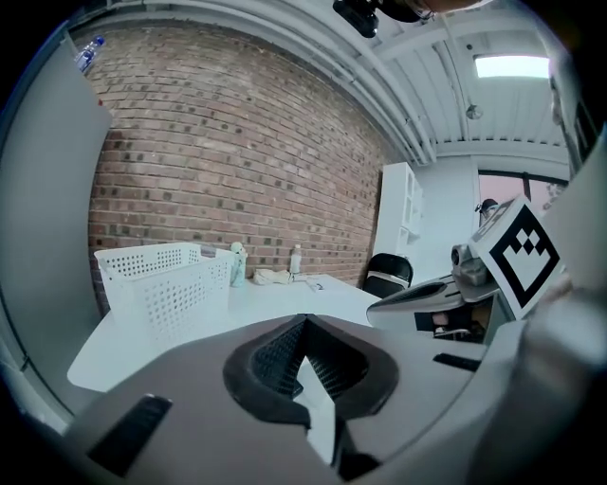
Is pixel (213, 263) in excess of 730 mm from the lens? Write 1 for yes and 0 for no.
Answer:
0
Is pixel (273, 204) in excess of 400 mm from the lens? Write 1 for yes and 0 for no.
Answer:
1
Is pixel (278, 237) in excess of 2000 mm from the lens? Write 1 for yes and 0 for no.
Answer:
0
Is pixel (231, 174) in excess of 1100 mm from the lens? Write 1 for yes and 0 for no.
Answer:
0
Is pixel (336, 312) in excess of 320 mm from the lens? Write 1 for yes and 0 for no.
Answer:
1
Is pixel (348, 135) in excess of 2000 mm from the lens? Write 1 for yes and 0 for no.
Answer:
0
